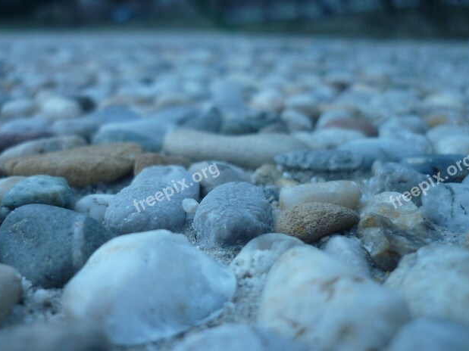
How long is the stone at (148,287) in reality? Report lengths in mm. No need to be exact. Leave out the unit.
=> 38
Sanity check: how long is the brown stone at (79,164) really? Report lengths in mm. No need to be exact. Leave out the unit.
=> 44
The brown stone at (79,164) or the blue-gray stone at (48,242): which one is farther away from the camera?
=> brown stone
